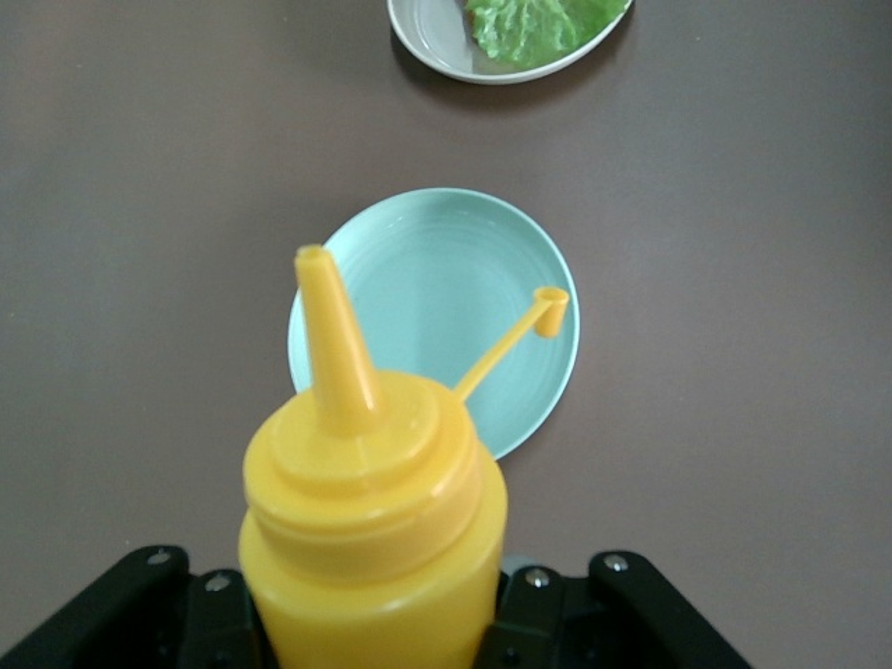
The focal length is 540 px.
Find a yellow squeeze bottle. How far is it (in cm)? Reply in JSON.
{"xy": [371, 537], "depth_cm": 8.6}
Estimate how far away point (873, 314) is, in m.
0.327
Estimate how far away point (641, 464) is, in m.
0.334
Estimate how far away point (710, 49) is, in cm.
39.0
